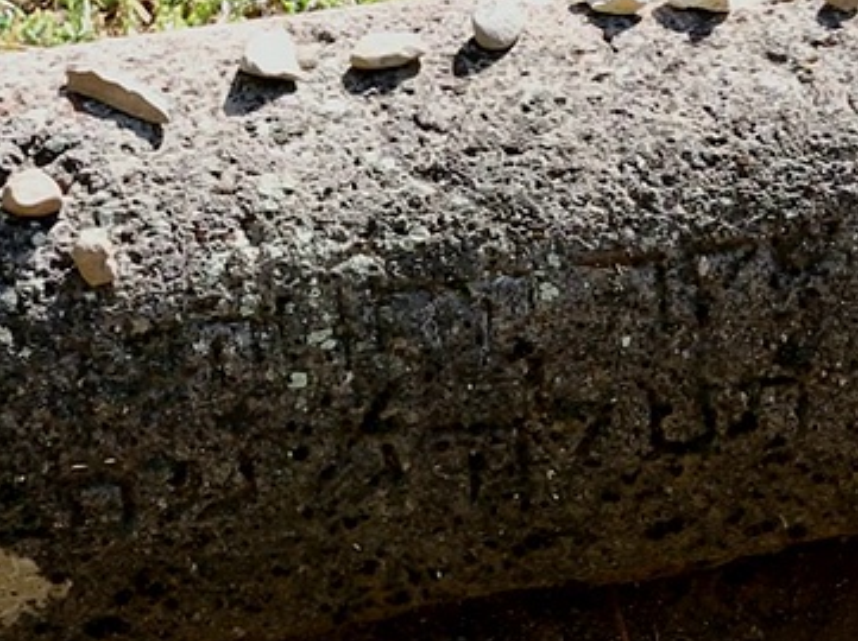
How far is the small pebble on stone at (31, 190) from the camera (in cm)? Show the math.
Edge pixels: (0, 196), (64, 196)
Physical size ~ 6.6 cm
Size in pixels = 64 - 0 = 64 px
Focal length ~ 2100 px
Distance = focal length * physical size / size in pixels = 2100 * 6.6 / 64 = 216.6 cm
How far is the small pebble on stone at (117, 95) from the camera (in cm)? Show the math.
Edge pixels: (65, 73), (170, 114)
Physical size ~ 12.2 cm
Size in pixels = sqrt((170 - 65)**2 + (114 - 73)**2) = 113 px
Distance = focal length * physical size / size in pixels = 2100 * 12.2 / 113 = 226.7 cm
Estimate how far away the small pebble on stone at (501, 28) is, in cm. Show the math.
Edge pixels: (471, 23), (525, 23)
Physical size ~ 6.1 cm
Size in pixels = 525 - 471 = 54 px
Distance = focal length * physical size / size in pixels = 2100 * 6.1 / 54 = 237.2 cm
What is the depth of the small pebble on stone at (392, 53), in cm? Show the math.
Edge pixels: (349, 57), (426, 47)
Physical size ~ 8.6 cm
Size in pixels = sqrt((426 - 349)**2 + (57 - 47)**2) = 78 px
Distance = focal length * physical size / size in pixels = 2100 * 8.6 / 78 = 231.5 cm
